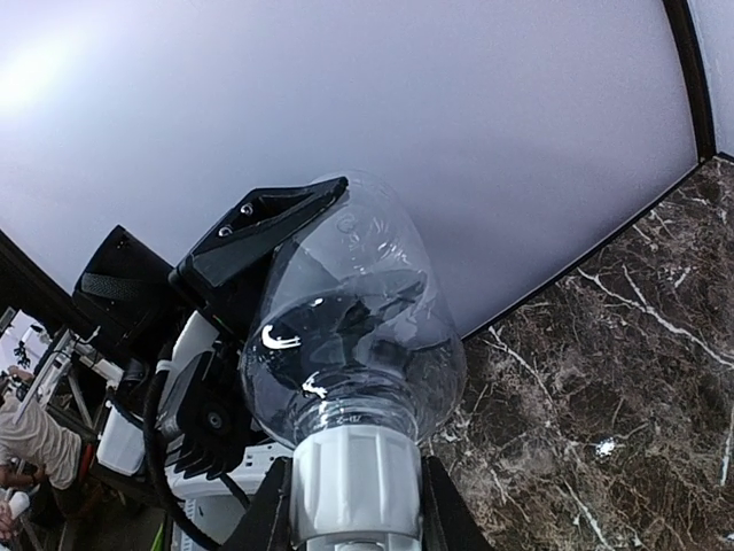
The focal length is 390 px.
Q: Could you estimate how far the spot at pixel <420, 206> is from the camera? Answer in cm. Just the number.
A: 49.1
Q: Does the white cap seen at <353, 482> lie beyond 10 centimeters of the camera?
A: No
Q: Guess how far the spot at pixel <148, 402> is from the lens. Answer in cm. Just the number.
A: 14.8
